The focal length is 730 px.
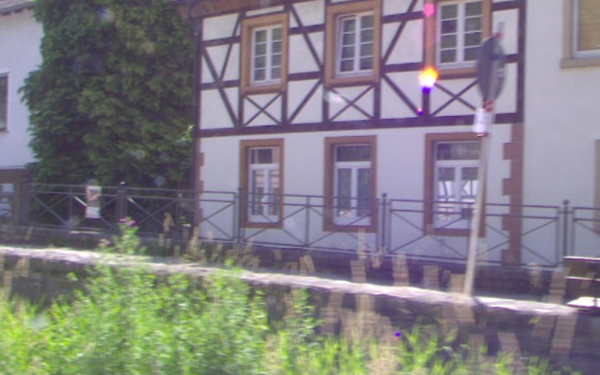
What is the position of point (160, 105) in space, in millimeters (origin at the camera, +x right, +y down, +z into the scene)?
(-3601, -2078, 20104)

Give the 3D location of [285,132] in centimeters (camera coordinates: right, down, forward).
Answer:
(-27, -114, 1608)

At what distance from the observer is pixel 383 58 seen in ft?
48.2

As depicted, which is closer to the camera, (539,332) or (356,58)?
(539,332)

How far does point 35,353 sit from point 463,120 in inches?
350

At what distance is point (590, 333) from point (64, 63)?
17854 millimetres

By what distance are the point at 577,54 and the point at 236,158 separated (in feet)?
26.0

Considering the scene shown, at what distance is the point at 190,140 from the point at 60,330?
1157 cm

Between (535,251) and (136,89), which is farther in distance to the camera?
(136,89)

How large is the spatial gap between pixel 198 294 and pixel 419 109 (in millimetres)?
7621

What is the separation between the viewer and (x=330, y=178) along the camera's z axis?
15387 mm

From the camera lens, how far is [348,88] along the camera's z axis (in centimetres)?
1516

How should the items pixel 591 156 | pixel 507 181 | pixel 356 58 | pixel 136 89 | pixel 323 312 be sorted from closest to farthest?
pixel 323 312 → pixel 591 156 → pixel 507 181 → pixel 356 58 → pixel 136 89

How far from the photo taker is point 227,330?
6844 millimetres

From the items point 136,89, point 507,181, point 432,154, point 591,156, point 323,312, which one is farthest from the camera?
point 136,89

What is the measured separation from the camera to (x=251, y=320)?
22.9 feet

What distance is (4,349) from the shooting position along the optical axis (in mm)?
6955

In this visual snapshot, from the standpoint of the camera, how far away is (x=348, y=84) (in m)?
15.1

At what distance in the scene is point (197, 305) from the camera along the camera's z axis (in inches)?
299

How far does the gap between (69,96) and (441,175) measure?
10.9 m

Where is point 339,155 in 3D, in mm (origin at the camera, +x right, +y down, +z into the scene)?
(882, -644, 15584)

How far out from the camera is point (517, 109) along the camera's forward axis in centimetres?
1296

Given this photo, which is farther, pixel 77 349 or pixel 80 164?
pixel 80 164
